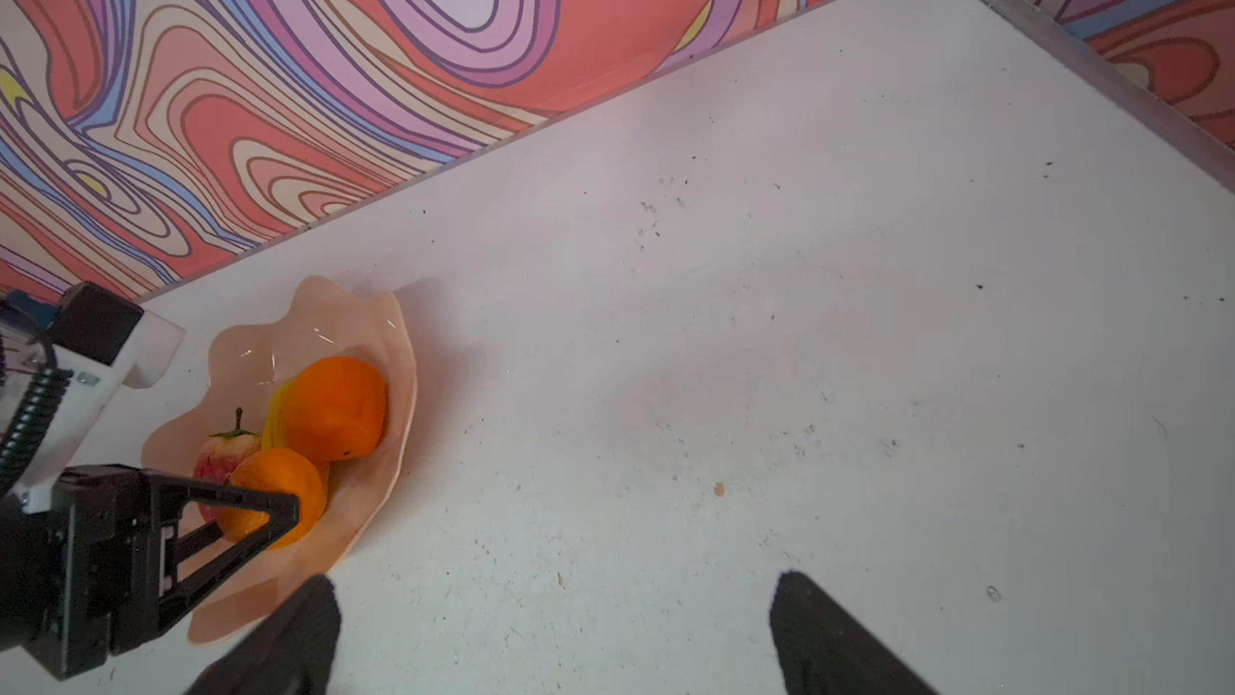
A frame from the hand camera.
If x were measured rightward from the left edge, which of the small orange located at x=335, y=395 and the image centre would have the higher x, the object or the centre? the centre
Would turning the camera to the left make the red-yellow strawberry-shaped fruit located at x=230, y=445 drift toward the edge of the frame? no
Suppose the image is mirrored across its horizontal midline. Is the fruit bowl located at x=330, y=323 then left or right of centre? left
